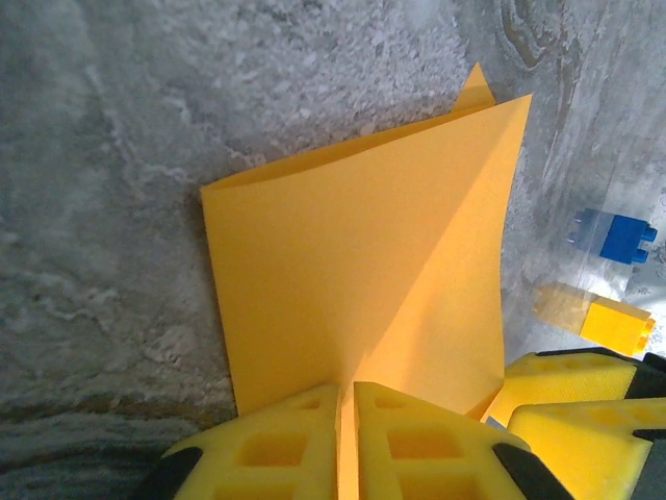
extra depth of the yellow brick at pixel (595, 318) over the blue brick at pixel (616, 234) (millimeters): 47
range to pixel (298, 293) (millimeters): 73
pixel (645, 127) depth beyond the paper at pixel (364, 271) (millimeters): 185
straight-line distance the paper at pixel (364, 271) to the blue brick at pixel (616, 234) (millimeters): 278
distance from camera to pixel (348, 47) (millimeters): 65
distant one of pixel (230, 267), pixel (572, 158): pixel (572, 158)
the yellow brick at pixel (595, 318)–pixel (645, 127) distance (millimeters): 151
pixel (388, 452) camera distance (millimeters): 61
